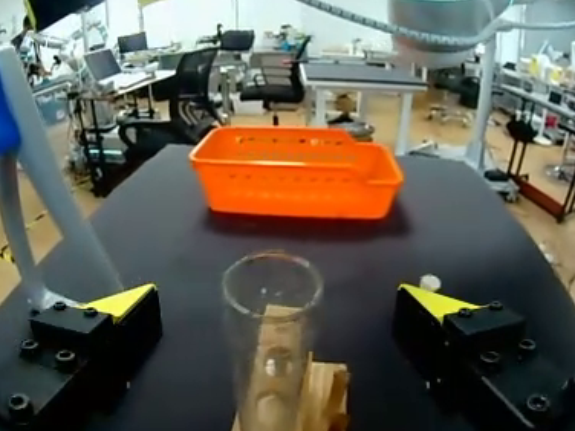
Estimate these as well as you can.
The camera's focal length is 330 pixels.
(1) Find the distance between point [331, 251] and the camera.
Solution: roughly 40.0 cm
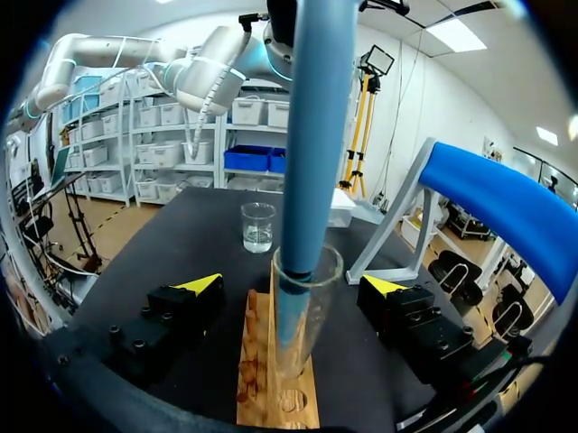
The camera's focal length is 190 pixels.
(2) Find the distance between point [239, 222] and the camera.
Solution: roughly 46.1 cm
